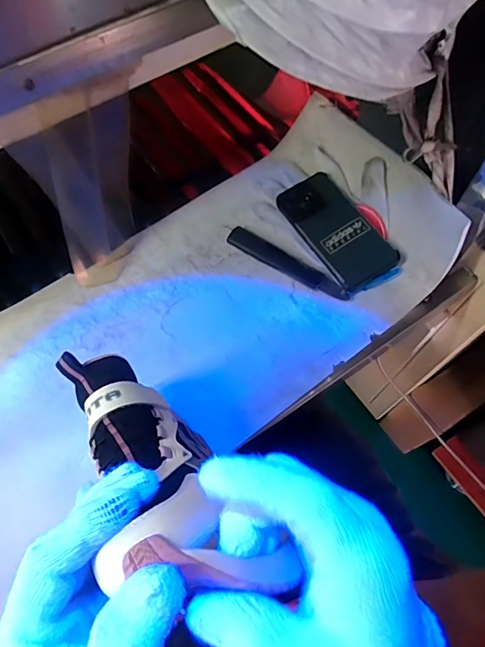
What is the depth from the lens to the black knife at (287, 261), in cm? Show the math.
Opposite edges: (230, 233), (349, 299)
Actual size across the line of sight: about 16.7 cm
Size in pixels = sqrt((349 - 230)^2 + (299 - 233)^2) = 136 px
Focal length: about 430 px
Depth = focal length * actual size / size in pixels = 430 * 16.7 / 136 = 52.8 cm
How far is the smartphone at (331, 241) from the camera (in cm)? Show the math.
Opposite edges: (300, 181), (382, 279)
Actual size across the line of sight: about 16.0 cm
Size in pixels = sqrt((382 - 300)^2 + (279 - 181)^2) = 128 px
Depth = focal length * actual size / size in pixels = 430 * 16.0 / 128 = 53.8 cm
